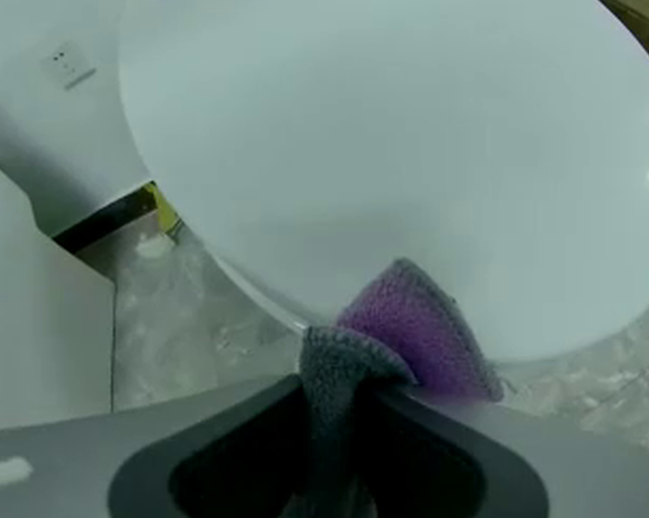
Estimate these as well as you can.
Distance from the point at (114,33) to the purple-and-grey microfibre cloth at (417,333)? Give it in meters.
Approx. 0.725 m
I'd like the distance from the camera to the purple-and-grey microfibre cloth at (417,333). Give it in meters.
Approx. 0.105 m
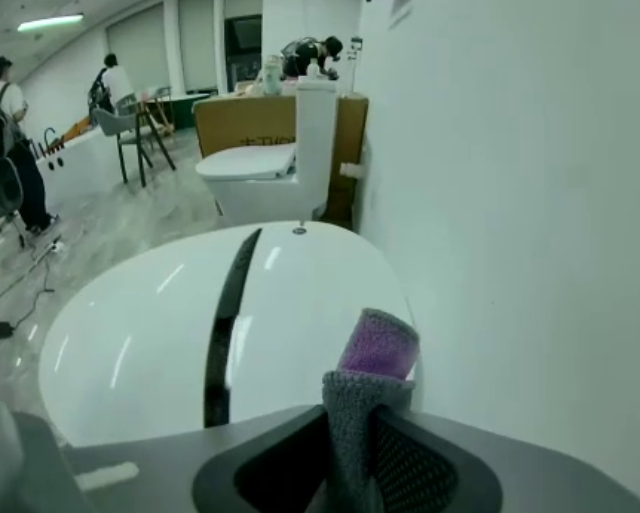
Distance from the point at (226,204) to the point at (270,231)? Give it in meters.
Approx. 0.695 m
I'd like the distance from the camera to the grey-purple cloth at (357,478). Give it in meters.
Approx. 0.071 m
